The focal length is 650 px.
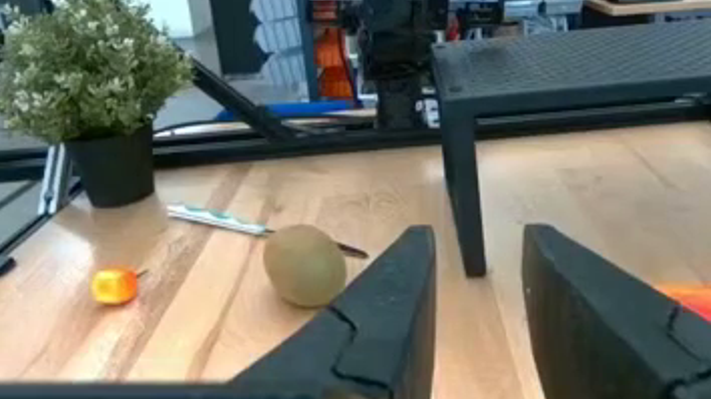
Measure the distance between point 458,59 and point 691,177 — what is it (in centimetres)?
25.4

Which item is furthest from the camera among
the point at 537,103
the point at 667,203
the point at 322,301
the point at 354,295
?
the point at 667,203

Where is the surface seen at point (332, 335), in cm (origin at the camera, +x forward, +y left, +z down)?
(6.9, 0.2, 1.4)

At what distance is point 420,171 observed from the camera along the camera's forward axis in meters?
0.679

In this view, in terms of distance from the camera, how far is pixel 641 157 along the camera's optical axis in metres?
0.642

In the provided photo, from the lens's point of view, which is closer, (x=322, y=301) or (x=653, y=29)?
(x=322, y=301)

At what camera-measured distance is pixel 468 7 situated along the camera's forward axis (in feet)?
7.384

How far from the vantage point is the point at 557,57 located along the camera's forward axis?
0.503m

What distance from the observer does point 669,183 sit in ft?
1.892

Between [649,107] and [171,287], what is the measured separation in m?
0.567

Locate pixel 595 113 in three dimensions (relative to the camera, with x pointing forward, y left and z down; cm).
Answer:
(75.0, -28.8, -10.3)

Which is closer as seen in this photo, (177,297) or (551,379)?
(551,379)

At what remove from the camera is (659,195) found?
558 millimetres

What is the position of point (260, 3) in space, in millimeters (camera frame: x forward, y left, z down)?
(2741, 401, -839)

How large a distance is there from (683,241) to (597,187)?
11.9 centimetres

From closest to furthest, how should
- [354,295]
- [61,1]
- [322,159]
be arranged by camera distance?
[354,295], [61,1], [322,159]

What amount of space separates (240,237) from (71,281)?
0.136m

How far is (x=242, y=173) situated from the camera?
73.6 centimetres

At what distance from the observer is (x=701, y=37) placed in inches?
20.19

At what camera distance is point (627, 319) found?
7.0cm

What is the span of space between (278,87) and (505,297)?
2.541 meters

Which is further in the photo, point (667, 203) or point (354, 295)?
point (667, 203)

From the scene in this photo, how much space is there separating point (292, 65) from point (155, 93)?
87.57 inches
